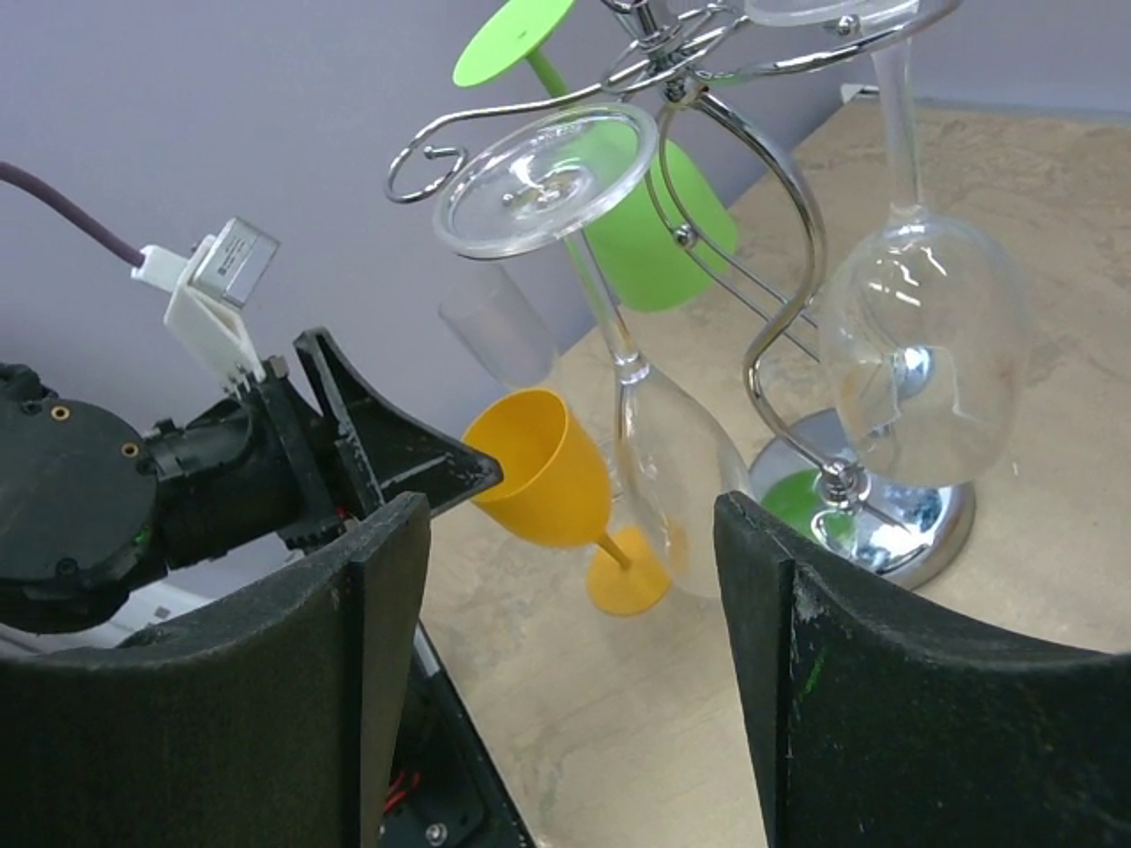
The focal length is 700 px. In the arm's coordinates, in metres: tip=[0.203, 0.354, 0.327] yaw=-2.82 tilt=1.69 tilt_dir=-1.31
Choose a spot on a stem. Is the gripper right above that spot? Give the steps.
Stem: pixel (893, 62)
Going straight down, the gripper lands: below the picture
Offset right in the picture ≈ 0.104 m
Offset up in the picture ≈ 0.104 m
Picture right, in the arm's axes = (cos(yaw), sin(yaw)) = (cos(-2.82), sin(-2.82)) = (-0.949, -0.316)
Picture up, in the arm's axes = (-sin(yaw), cos(yaw)) = (0.316, -0.949)
Move = offset right * picture right + offset up * picture up = 0.104 * (-0.949, -0.316) + 0.104 * (0.316, -0.949) = (-0.066, -0.132) m
New position = tip + move = (0.203, 0.354) + (-0.066, -0.132) = (0.137, 0.222) m
Distance to move = sqrt((-0.066)^2 + (-0.132)^2) = 0.148 m
Lined up (within 0.02 m)? 0.148 >= 0.02, so no
